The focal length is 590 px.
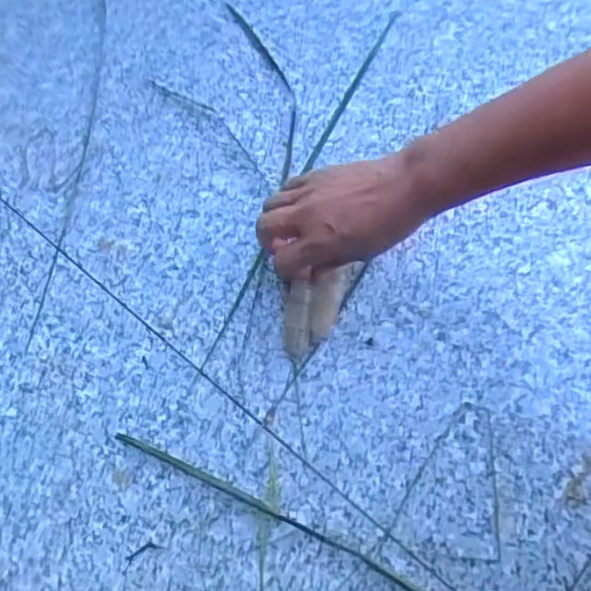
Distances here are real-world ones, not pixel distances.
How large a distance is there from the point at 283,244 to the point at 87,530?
0.850 feet

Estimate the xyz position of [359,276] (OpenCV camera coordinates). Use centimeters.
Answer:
(5.2, -1.6, 50.8)

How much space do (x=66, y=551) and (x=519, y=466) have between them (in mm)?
341

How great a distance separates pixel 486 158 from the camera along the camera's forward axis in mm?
378

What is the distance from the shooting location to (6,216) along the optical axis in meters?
0.50

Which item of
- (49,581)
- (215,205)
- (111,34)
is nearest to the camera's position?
(49,581)

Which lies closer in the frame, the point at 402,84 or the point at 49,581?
the point at 49,581

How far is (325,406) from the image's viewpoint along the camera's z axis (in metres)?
0.46

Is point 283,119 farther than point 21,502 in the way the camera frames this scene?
Yes

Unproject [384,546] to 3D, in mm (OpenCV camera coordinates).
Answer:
(63, 180, 428)

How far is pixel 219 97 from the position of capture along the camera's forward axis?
0.56 metres

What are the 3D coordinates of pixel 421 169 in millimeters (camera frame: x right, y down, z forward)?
(78, -79, 393)

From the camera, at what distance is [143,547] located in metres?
0.41

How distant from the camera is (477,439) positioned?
0.46 meters

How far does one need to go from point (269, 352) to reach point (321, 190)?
0.440ft

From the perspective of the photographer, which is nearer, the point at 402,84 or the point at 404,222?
the point at 404,222

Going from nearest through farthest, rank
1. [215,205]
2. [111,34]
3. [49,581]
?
[49,581] < [215,205] < [111,34]

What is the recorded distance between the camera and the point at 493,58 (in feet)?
1.99

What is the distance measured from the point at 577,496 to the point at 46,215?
1.578 ft

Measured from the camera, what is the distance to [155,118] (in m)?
0.55

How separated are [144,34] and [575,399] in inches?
19.82

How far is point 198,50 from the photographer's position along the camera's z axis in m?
0.58

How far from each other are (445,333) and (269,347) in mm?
143
